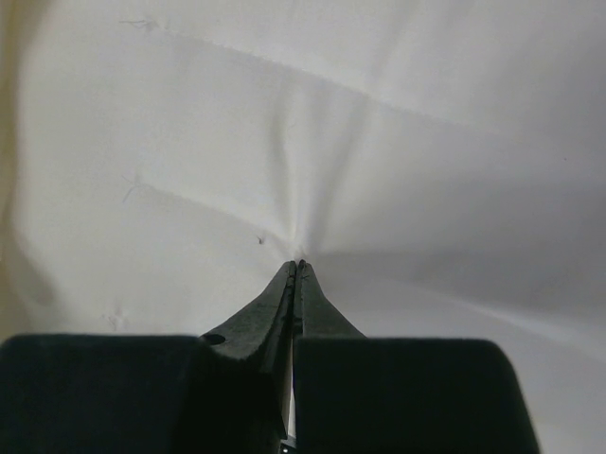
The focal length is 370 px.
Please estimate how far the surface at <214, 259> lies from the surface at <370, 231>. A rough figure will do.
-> 3 inches
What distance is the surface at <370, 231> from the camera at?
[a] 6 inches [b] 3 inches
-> a
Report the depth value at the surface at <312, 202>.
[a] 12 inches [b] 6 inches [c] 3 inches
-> b
